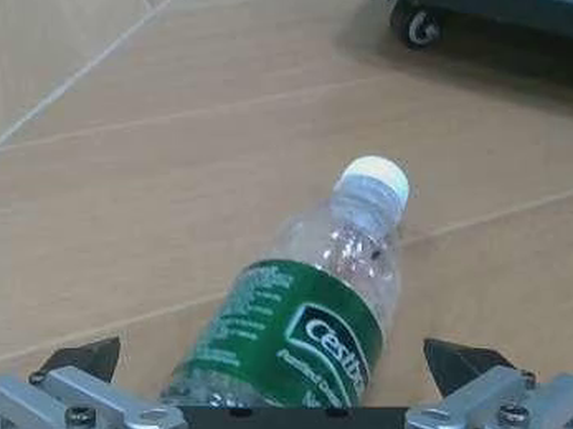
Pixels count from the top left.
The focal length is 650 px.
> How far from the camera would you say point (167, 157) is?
About 14.1 in
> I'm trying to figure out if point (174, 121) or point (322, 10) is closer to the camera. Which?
Point (174, 121)
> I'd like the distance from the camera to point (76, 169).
About 13.5 in
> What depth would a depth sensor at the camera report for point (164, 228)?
About 12.4 in
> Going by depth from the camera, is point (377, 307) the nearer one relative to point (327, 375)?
No
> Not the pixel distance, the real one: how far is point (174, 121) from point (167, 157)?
About 1.4 in
